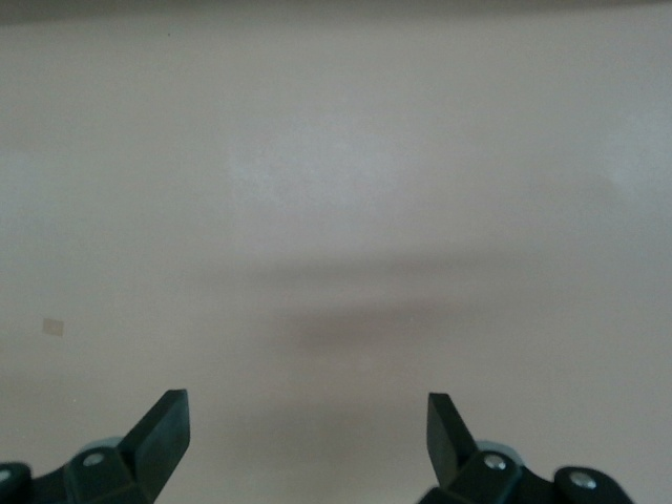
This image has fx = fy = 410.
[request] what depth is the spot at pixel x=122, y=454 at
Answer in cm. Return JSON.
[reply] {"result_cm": 11.4}
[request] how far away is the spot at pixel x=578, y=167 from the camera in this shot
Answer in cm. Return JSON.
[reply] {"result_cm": 57.4}
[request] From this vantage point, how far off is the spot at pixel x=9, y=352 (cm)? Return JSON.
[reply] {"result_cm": 59.6}
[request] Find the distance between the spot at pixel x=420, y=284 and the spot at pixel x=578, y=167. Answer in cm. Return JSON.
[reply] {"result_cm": 27.8}
